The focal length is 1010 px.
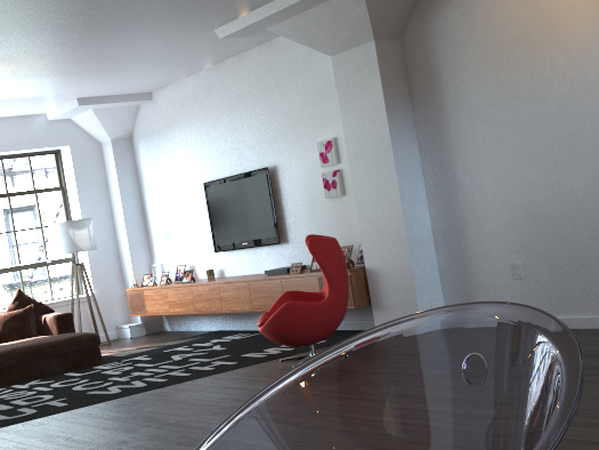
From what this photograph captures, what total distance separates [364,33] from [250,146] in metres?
2.60

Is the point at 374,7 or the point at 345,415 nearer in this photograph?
the point at 345,415

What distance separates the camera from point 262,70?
10.5 meters

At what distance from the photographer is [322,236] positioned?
843 cm

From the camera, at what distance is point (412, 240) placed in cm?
872

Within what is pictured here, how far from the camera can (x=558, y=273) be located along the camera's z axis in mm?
7837

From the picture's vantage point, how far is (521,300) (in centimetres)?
816

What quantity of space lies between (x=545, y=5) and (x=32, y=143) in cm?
717

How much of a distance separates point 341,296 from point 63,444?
272 centimetres

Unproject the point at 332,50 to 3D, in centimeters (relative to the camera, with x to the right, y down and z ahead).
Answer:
(29, -155, 907)

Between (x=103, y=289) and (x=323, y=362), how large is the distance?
39.0 ft

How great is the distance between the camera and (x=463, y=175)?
334 inches

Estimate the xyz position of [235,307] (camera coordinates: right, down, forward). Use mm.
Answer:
(-680, 878, 10709)

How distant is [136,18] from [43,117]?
4.80 metres

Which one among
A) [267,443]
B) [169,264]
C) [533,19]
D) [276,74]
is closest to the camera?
[267,443]

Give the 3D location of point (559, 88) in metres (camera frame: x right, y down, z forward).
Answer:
(1.90, -1.00, 7.60)

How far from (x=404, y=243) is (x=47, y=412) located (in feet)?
10.8

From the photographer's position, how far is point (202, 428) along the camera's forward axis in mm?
6049

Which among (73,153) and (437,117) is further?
(73,153)

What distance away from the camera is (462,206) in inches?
336

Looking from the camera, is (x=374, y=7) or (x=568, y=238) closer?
(x=568, y=238)

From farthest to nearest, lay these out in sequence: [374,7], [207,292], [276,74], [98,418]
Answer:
1. [207,292]
2. [276,74]
3. [374,7]
4. [98,418]

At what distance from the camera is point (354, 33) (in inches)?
343
